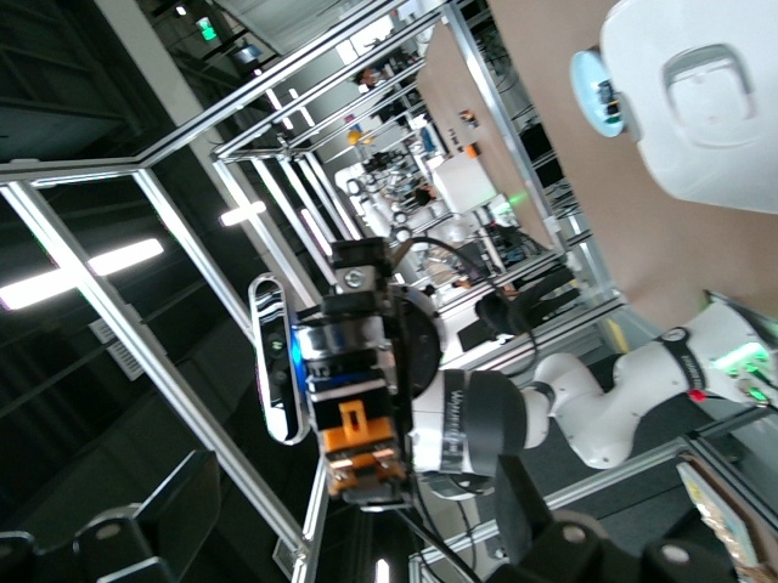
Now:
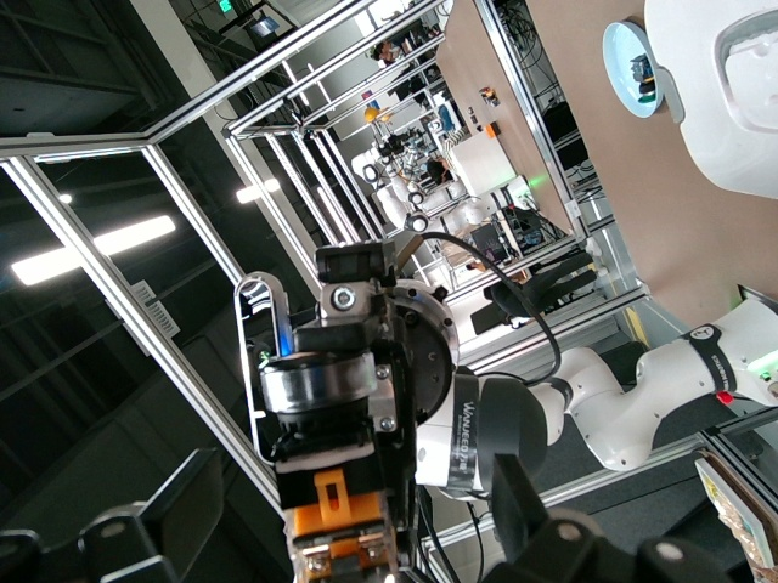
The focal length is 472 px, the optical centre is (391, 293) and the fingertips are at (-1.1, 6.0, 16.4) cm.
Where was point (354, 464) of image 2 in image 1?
[370, 394]
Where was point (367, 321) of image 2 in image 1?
[375, 293]
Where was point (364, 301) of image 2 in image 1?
[371, 281]
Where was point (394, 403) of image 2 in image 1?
[395, 371]
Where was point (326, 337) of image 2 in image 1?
[344, 302]
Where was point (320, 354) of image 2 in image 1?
[339, 315]
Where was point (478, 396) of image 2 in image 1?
[465, 385]
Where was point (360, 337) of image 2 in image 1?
[371, 301]
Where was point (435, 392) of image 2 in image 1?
[427, 371]
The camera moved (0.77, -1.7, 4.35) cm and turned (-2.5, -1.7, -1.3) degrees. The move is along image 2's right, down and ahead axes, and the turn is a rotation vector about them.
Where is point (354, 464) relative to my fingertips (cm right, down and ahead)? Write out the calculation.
In image 1: (370, 394)
Lens distortion: small
Without the rotation = (370, 394) rotated by (2.5, 1.7, 1.3) degrees = (382, 372)
Parallax in y = 372 − 464 = -92 px
Pixels from centre = 372 − 293 = 79 px
Depth = (focal length × move down − pixels from centre × move ahead) / parallax = (472 × (-1.7) − 79 × 4.35) / (-92) = (-802.4 − 343.65) / (-92) = -1146.05 / (-92) = 12.5 cm
Right of the camera = (x − centre x) × depth / focal length = (354 − 391) × 12.5 / 472 = -1.0 cm
Down from the camera = (y − centre y) × depth / focal length = (464 − 293) × 12.5 / 472 = 4.5 cm
From the fingertips = (right, down, depth) − fingertips = (-1.0, 4.5, 12.5) − (-1.1, 6.0, 16.4) = (0.1, -1.5, -3.9) cm
Between the fingers? no
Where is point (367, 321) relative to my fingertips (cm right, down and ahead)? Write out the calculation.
In image 1: (375, 293)
Lens distortion: small
Without the rotation = (375, 293) rotated by (2.5, 1.7, 1.3) degrees = (389, 272)
Parallax in y = 272 − 321 = -49 px
Pixels from centre = 272 − 293 = -21 px
Depth = (focal length × move down − pixels from centre × move ahead) / parallax = (472 × (-1.7) − (-21) × 4.35) / (-49) = (-802.4 − (-91.35)) / (-49) = -711.05 / (-49) = 14.5 cm
Right of the camera = (x − centre x) × depth / focal length = (367 − 391) × 14.5 / 472 = -0.7 cm
Down from the camera = (y − centre y) × depth / focal length = (321 − 293) × 14.5 / 472 = 0.9 cm
From the fingertips = (right, down, depth) − fingertips = (-0.7, 0.9, 14.5) − (-1.1, 6.0, 16.4) = (0.4, -5.1, -1.9) cm
Between the fingers? no
